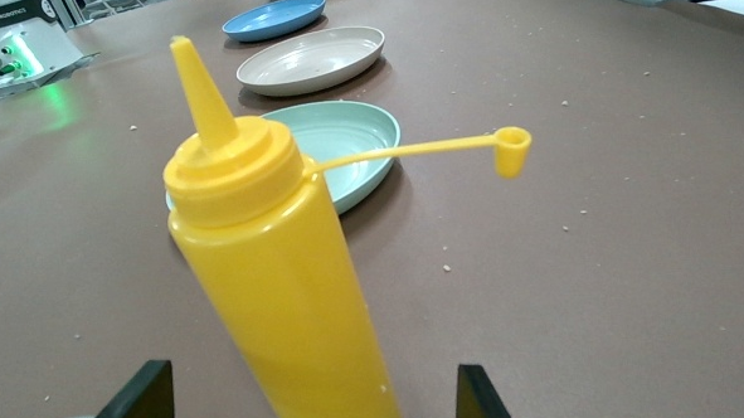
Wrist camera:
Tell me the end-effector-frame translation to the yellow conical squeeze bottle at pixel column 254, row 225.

Left: 1.5 cm, up: 5.6 cm, back: 3.1 cm.

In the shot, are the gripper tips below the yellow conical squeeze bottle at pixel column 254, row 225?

Yes.

